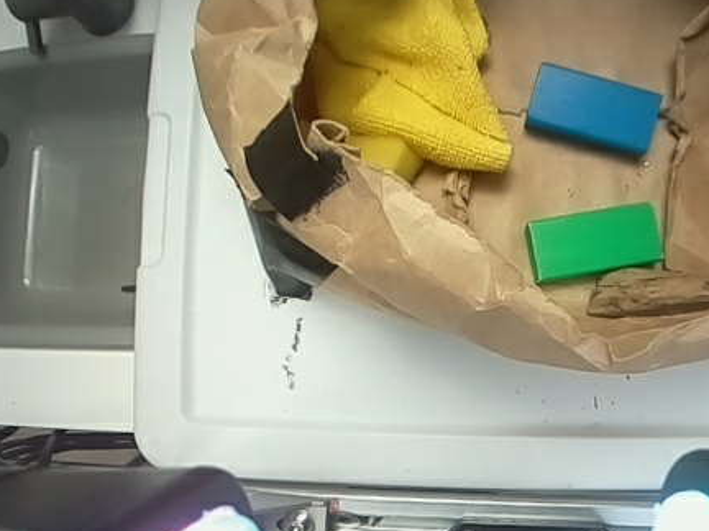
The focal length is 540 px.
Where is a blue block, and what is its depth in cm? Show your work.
Position in the image: (596, 108)
Edge pixels: (532, 94), (654, 127)
Apparent span = sqrt((654 - 532)**2 + (127 - 94)**2) = 126 px
Physical span ~ 6.0 cm
Depth = focal length * physical span / apparent span = 540 * 6.0 / 126 = 25.7 cm
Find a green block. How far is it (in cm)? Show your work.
Position in the image: (596, 241)
Edge pixels: (531, 255), (659, 231)
Apparent span = sqrt((659 - 531)**2 + (255 - 231)**2) = 130 px
Physical span ~ 6.2 cm
Depth = focal length * physical span / apparent span = 540 * 6.2 / 130 = 25.8 cm
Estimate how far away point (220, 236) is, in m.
0.278
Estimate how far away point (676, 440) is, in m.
0.259
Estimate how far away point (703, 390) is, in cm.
26.1
